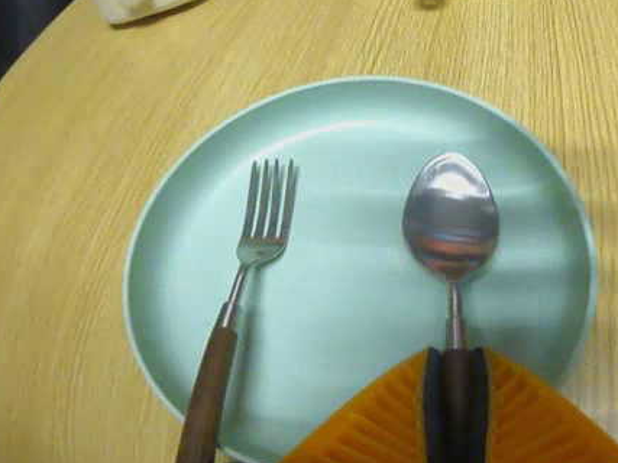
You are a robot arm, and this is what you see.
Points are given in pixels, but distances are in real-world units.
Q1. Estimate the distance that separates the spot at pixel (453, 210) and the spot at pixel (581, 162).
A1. 0.081 metres

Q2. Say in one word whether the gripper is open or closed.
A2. Closed

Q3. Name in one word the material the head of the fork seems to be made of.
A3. Metal

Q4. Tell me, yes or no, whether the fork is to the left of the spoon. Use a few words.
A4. Yes, it is.

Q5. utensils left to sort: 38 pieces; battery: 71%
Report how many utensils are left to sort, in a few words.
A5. 38 pieces

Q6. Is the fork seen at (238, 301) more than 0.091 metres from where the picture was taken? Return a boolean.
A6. true

